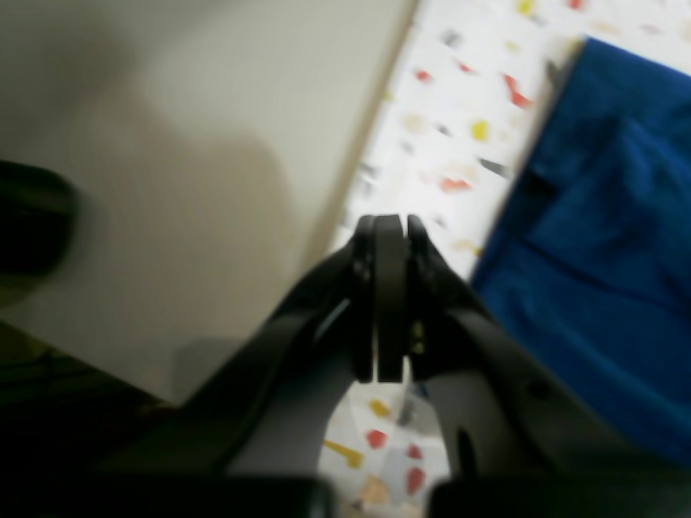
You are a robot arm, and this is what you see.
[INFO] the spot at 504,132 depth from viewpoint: 7.8 inches.
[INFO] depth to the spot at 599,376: 6.7 inches.
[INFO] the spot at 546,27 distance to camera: 7.8 inches.
